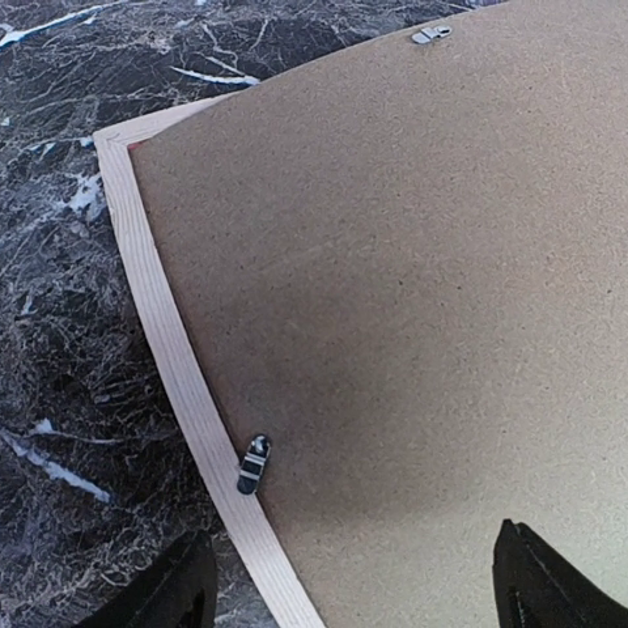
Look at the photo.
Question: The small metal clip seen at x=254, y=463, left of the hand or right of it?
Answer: left

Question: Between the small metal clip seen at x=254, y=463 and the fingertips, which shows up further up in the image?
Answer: the small metal clip seen at x=254, y=463

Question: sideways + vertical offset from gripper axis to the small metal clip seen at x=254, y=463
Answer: left: 3.8 centimetres; down: 3.1 centimetres

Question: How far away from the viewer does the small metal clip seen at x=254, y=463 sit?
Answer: roughly 16.3 centimetres

